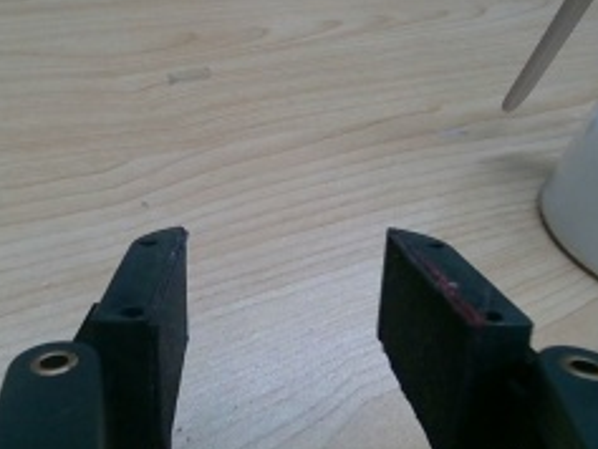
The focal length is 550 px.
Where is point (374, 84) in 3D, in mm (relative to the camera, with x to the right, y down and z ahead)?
(53, -100, 405)

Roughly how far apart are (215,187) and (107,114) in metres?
0.087

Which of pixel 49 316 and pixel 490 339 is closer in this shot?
pixel 490 339

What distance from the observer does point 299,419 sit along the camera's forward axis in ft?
0.719

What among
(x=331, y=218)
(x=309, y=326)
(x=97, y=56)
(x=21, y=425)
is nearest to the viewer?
(x=21, y=425)

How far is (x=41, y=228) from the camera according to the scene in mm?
245

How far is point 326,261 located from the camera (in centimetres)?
28.3

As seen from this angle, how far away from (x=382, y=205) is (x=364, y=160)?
3.9 cm

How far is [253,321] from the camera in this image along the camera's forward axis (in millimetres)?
246

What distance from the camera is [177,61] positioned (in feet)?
1.237

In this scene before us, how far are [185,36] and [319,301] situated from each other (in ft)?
0.790

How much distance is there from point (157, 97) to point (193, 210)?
0.335 feet

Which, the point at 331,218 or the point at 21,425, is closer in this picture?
the point at 21,425

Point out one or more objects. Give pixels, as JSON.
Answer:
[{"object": "thin beige handle", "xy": [568, 29]}]

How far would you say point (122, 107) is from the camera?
1.086 ft

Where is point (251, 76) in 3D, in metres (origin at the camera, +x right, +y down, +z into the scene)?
(-0.034, -0.102, 0.381)

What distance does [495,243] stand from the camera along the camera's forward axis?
1.045 feet

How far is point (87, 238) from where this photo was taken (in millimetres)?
257
